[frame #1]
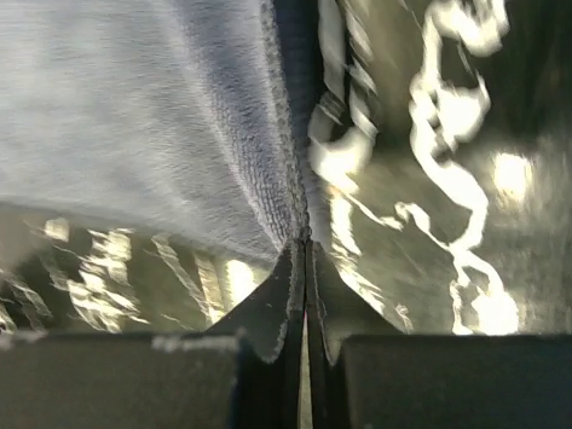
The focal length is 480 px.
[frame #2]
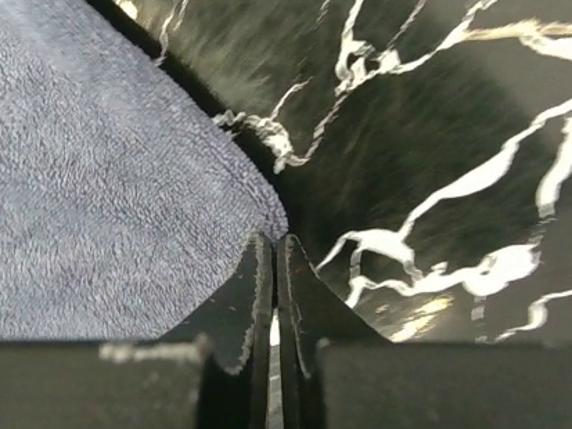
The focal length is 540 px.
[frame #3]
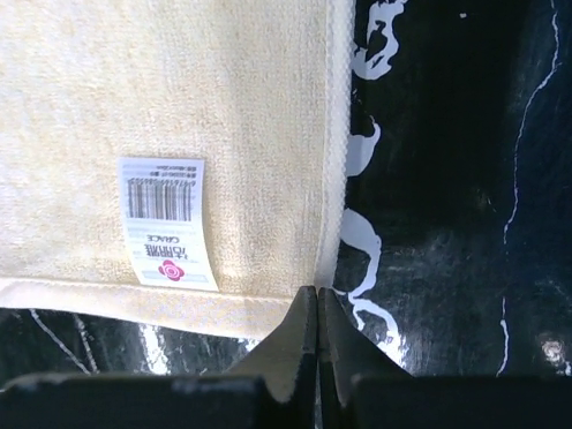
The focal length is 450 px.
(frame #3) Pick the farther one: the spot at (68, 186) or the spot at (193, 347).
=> It would be the spot at (193, 347).
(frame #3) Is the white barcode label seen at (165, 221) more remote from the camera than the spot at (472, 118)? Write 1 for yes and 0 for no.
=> 1
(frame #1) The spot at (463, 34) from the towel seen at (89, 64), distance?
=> Close to 6.0 inches.
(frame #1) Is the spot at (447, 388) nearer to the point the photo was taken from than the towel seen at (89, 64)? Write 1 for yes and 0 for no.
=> 1
